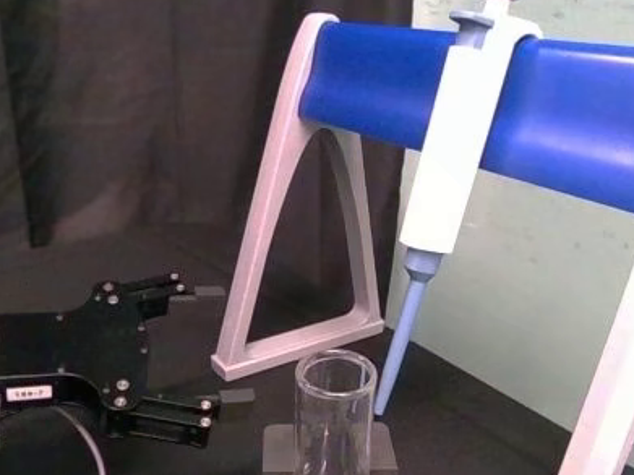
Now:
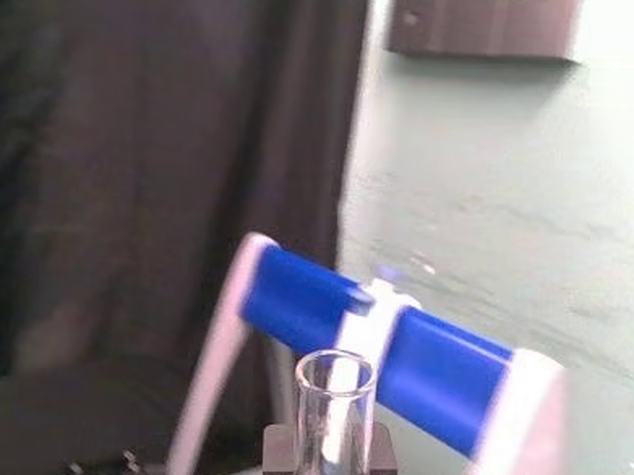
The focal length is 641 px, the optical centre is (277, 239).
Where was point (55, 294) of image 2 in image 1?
[91, 152]
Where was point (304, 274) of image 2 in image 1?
[379, 39]
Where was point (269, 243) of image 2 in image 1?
[331, 20]
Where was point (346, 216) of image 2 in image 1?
hidden
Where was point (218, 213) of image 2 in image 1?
[266, 52]
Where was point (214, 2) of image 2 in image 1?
out of view
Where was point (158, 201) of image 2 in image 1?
[196, 40]
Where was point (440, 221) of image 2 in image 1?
hidden
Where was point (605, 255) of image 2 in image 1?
out of view
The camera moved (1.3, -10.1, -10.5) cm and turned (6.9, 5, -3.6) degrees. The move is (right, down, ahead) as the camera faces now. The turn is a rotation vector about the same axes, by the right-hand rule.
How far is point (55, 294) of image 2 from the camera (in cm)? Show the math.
Match in image 1: (91, 152)
Lens distortion: small
Without the rotation = (91, 152) rotated by (-6.9, -5, 3.6) degrees = (34, 215)
Parallax in y = 215 - 294 = -79 px
Pixels from centre = 215 - 239 = -24 px
Depth = (focal length * move down - pixels from centre * move ahead) / parallax = (641 * (-10.1) - (-24) * (-10.5)) / (-79) = (-6474.1 - 252) / (-79) = -6726.1 / (-79) = 85.1 cm
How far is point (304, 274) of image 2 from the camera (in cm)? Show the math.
Match in image 1: (379, 39)
Lens distortion: small
Without the rotation = (379, 39) rotated by (-6.9, -5, 3.6) degrees = (330, 127)
Parallax in y = 127 - 274 = -147 px
Pixels from centre = 127 - 239 = -112 px
Depth = (focal length * move down - pixels from centre * move ahead) / parallax = (641 * (-10.1) - (-112) * (-10.5)) / (-147) = (-6474.1 - 1176) / (-147) = -7650.1 / (-147) = 52.0 cm
